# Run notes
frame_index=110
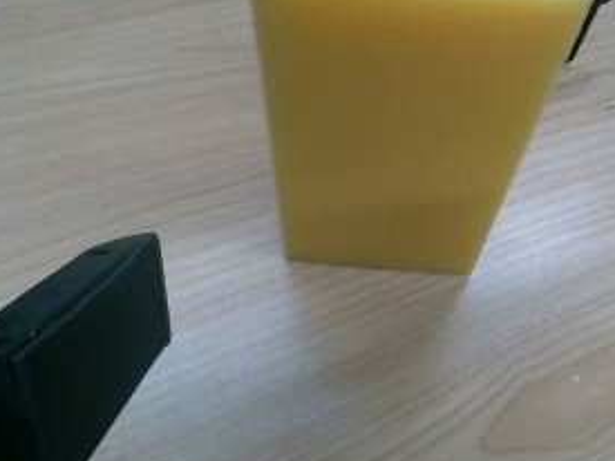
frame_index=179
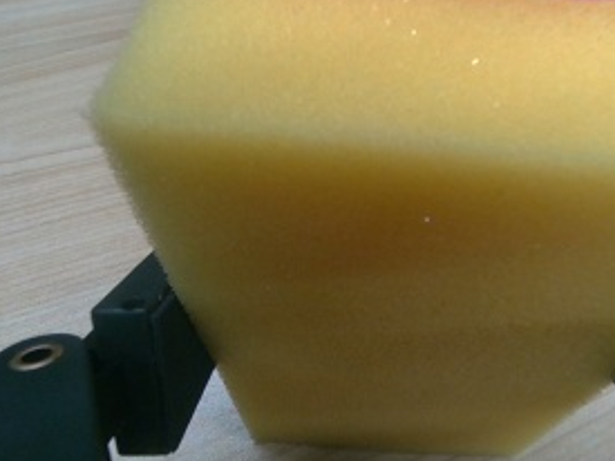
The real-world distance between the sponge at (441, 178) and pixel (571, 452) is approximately 12 cm.
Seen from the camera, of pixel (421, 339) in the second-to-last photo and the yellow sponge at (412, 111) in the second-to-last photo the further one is pixel (421, 339) in the second-to-last photo.
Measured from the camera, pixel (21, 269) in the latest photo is 16 cm away.
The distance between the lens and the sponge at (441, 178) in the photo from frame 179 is 4 cm.
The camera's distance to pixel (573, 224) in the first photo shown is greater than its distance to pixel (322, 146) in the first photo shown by 6 cm.
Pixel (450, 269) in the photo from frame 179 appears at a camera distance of 5 cm.
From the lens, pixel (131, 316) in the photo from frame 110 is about 8 cm away.
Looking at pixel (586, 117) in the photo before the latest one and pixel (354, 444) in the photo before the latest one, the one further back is pixel (586, 117) in the photo before the latest one.
